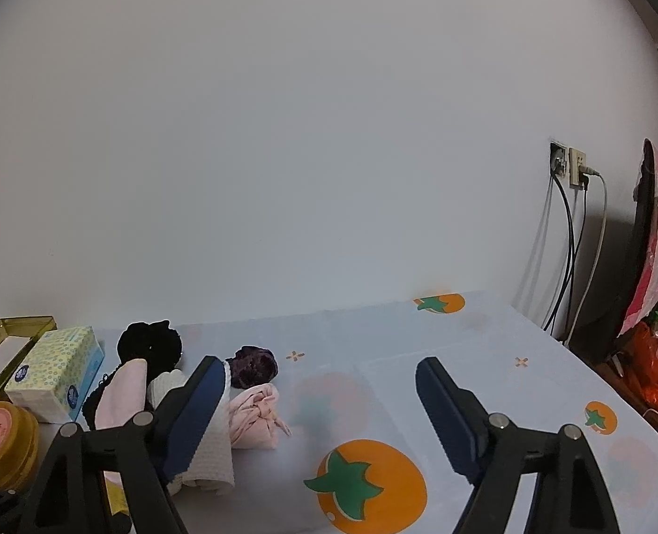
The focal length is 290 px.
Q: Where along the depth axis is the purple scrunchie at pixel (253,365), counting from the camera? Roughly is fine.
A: 0.26 meters
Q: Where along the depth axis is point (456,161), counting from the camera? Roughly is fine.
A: 0.39 meters
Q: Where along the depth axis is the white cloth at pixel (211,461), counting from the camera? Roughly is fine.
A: 0.14 meters
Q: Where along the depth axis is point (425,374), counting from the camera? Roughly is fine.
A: 0.10 meters
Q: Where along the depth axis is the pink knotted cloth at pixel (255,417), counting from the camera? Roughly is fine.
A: 0.20 meters
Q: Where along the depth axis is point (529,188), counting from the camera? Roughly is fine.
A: 0.44 meters
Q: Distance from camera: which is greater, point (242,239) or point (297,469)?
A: point (242,239)
